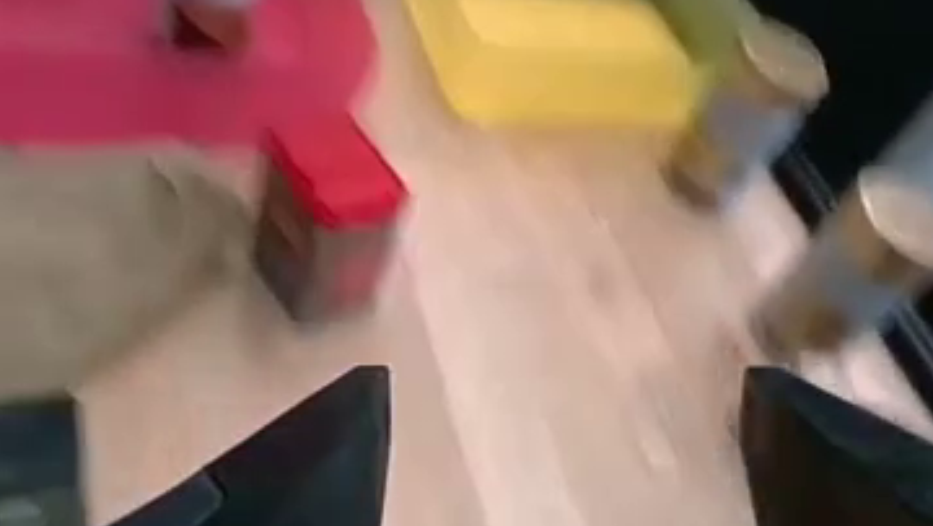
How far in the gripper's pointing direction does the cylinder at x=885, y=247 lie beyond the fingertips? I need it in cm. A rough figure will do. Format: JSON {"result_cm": 30}
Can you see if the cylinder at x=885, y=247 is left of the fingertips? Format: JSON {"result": false}
